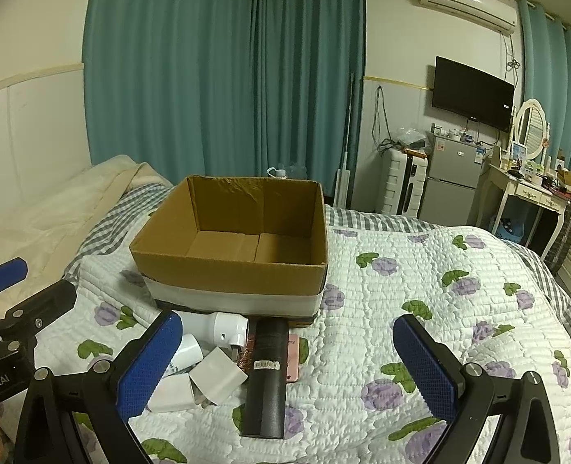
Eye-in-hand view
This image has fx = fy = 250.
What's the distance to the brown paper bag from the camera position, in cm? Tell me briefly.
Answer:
I don't see a brown paper bag.
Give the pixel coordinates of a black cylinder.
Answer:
(267, 379)
